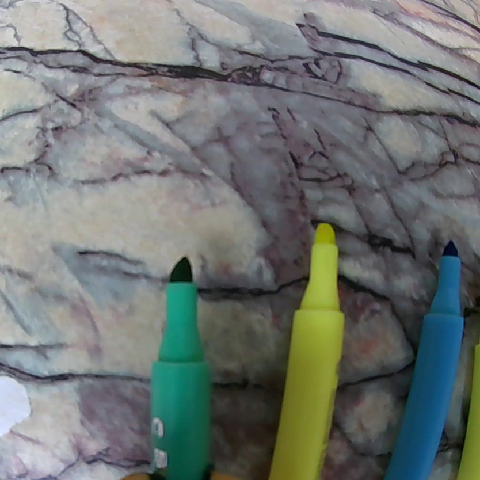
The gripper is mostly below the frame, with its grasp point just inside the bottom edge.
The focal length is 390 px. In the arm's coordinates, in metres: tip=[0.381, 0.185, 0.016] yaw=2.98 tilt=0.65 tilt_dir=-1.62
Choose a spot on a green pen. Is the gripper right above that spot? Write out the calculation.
Green pen: at (181, 374)
Where the gripper would land: (190, 460)
Gap right in the image ≈ -0.001 m
Gap up in the image ≈ 0.023 m
Image right, in the arm's axes = (cos(yaw), sin(yaw)) = (cos(2.98), sin(2.98)) = (-0.987, 0.161)
Image up, in the arm's axes = (-sin(yaw), cos(yaw)) = (-0.161, -0.987)
Move = gap right × image right + gap up × image up = -0.001 × (-0.987, 0.161) + 0.023 × (-0.161, -0.987) = (-0.003, -0.023) m
Goal = tip + move = (0.381, 0.185) + (-0.003, -0.023) = (0.378, 0.162) m
Length of the move = √((-0.003)² + (-0.023)²) = 0.023 m
Lined up (within 0.02 m)? 0.023 ≥ 0.02, so no
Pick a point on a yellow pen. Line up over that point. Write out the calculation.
Yellow pen: at (317, 334)
Where the gripper would land: (190, 460)
Gap right in the image ≈ 0.034 m
Gap up in the image ≈ 0.032 m
Image right, in the arm's axes = (cos(yaw), sin(yaw)) = (cos(2.98), sin(2.98)) = (-0.987, 0.161)
Image up, in the arm's axes = (-sin(yaw), cos(yaw)) = (-0.161, -0.987)
Move = gap right × image right + gap up × image up = 0.034 × (-0.987, 0.161) + 0.032 × (-0.161, -0.987) = (-0.039, -0.026) m
Goal = tip + move = (0.381, 0.185) + (-0.039, -0.026) = (0.342, 0.159) m
Length of the move = √((-0.039)² + (-0.026)²) = 0.047 m
Lined up to begin with (within 0.02 m)? 0.047 ≥ 0.02, so no
